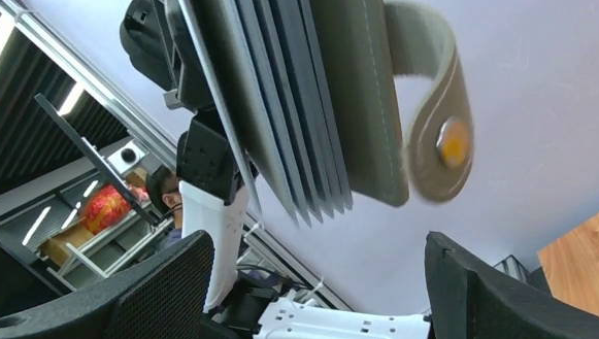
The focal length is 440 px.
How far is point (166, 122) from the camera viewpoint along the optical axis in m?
0.784

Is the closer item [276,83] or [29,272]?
[276,83]

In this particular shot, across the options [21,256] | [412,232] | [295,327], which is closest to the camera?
[295,327]

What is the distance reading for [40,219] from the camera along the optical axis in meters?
4.338

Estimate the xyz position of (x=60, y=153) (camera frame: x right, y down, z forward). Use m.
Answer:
(-2.347, -0.158, 4.574)

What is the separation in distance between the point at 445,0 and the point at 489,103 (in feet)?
0.516

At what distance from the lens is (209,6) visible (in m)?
0.112

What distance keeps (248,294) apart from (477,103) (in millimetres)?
416

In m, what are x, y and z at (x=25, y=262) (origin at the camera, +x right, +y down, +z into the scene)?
(-2.459, 0.840, 4.156)

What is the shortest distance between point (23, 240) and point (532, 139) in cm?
465.0

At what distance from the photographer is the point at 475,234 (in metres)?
0.703

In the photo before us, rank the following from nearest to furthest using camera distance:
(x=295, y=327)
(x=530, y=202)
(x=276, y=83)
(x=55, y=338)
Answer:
(x=55, y=338), (x=276, y=83), (x=295, y=327), (x=530, y=202)

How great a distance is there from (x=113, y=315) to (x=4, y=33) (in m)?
3.154

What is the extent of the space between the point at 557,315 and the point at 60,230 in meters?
4.712

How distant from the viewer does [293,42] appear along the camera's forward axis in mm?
108

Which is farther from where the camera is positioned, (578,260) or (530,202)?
(530,202)

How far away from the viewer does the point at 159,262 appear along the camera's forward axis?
113 millimetres

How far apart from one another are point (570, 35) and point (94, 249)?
4.435 meters

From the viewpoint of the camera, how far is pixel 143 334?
0.320 feet

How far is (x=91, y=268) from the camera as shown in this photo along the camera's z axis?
414.9 centimetres

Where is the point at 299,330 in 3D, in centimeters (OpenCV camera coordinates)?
(0.1, 17.8, 48.5)

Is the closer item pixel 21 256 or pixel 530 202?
pixel 530 202

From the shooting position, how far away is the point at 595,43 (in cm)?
56.0
